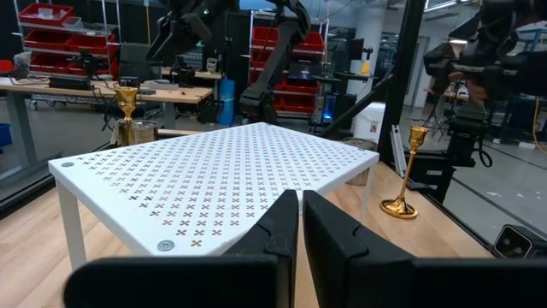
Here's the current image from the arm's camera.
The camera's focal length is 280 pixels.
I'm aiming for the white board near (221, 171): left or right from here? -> Left
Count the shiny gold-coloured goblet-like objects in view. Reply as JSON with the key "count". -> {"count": 2}
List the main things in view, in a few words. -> perforated white stand, gold candlestick-like objects, robot arms, black gripper, red bins, shelves, workbench
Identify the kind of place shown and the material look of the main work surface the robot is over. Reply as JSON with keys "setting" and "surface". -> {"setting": "robotics lab or workshop", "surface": "light wood-look tabletop"}
